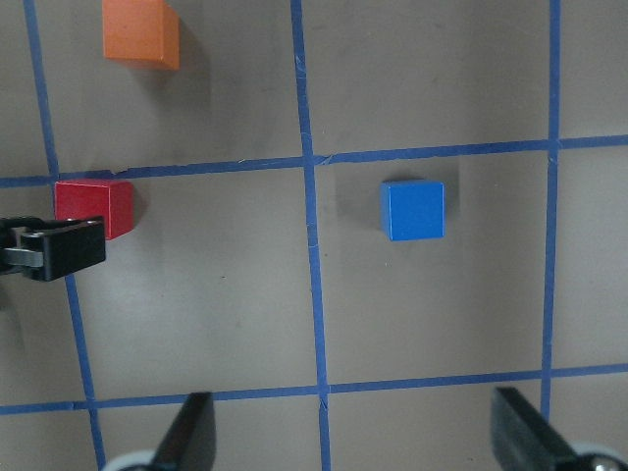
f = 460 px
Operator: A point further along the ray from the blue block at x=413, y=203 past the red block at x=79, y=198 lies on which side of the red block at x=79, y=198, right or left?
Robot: left
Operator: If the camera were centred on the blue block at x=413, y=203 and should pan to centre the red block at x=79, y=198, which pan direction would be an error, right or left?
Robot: right
